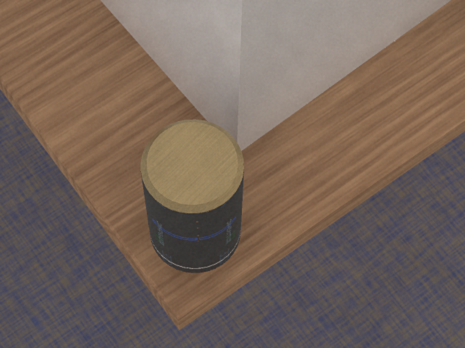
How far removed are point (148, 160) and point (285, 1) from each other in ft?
0.434

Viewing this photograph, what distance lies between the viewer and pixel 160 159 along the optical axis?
0.740 m

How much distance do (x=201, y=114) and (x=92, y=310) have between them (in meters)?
0.674

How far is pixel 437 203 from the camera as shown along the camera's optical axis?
1.575 m

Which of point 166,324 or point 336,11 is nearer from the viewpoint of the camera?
point 336,11

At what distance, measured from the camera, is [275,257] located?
0.860m

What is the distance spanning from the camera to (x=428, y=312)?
1.512 meters

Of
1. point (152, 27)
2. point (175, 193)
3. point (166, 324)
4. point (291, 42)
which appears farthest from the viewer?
point (166, 324)

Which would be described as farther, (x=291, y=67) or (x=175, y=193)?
(x=291, y=67)

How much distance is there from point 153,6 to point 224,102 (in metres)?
0.085

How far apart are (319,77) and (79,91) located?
0.185 meters

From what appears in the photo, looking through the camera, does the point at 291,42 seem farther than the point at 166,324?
No

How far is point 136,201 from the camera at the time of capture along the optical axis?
860 mm

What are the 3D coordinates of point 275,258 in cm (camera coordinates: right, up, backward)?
(3.2, -6.3, -86.1)

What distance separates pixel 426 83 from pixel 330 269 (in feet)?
2.168

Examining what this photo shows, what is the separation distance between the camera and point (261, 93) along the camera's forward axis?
814mm

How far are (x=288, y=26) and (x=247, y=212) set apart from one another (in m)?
0.162

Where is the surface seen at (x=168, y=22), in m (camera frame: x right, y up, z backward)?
(-0.045, 0.107, -0.821)

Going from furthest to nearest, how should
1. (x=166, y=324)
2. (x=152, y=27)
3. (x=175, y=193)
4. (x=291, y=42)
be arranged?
(x=166, y=324) > (x=152, y=27) > (x=291, y=42) > (x=175, y=193)

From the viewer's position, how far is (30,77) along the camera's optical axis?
0.901m

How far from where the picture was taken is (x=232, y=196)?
73.6cm

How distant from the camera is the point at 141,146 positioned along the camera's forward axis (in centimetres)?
87.8

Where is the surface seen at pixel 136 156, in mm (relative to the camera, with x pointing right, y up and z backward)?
(-72, 13, -875)
